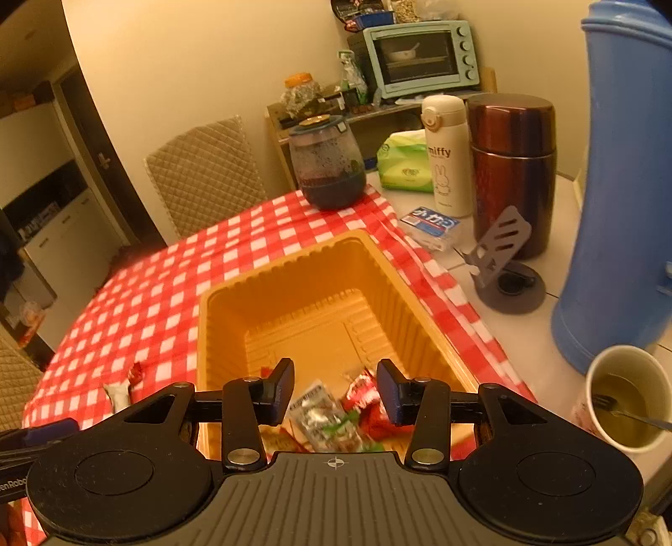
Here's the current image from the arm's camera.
How do pixel (538, 95) and pixel (112, 253) compare, which is closer to the camera? Answer: pixel (538, 95)
How do pixel (68, 316) and pixel (224, 66) compare, which is closer to the camera? Answer: pixel (224, 66)
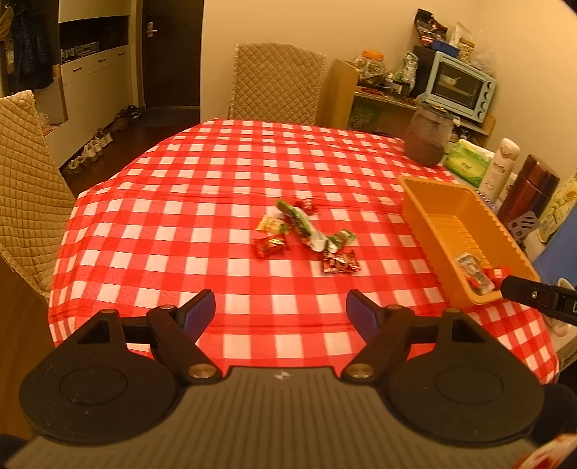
How do pixel (343, 209) and pixel (483, 127) compare, which is closer to the camera? Answer: pixel (343, 209)
How do pixel (478, 175) and pixel (459, 230) compare, which is closer to the camera? Answer: pixel (459, 230)
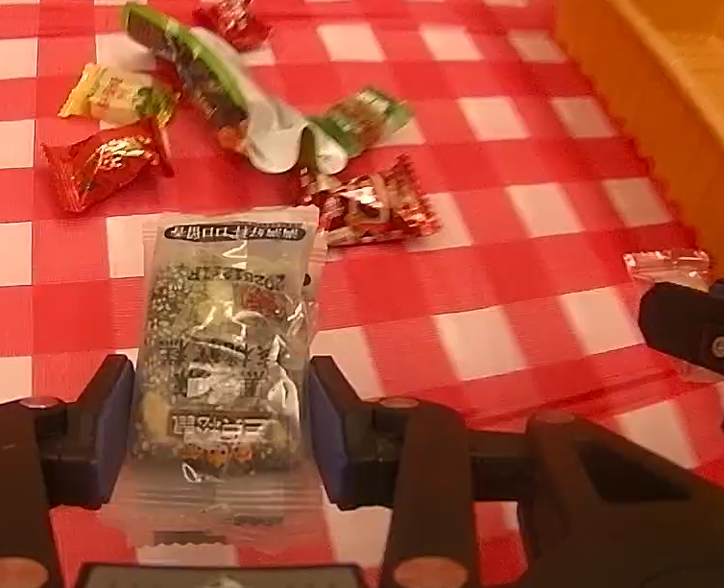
How do pixel (610, 231) and pixel (440, 517) compare, which is closer to the camera? Answer: pixel (440, 517)
How do pixel (263, 493) and pixel (628, 244) compare, which is closer to the camera? Answer: pixel (263, 493)
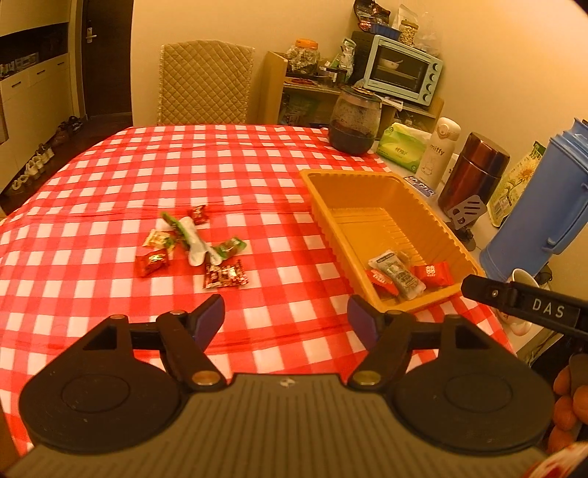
How do pixel (300, 338) and pixel (275, 16) compare, which is closer to the camera? Answer: pixel (300, 338)
How do pixel (134, 180) and pixel (447, 258) compare, which is closer to the camera? Answer: pixel (447, 258)
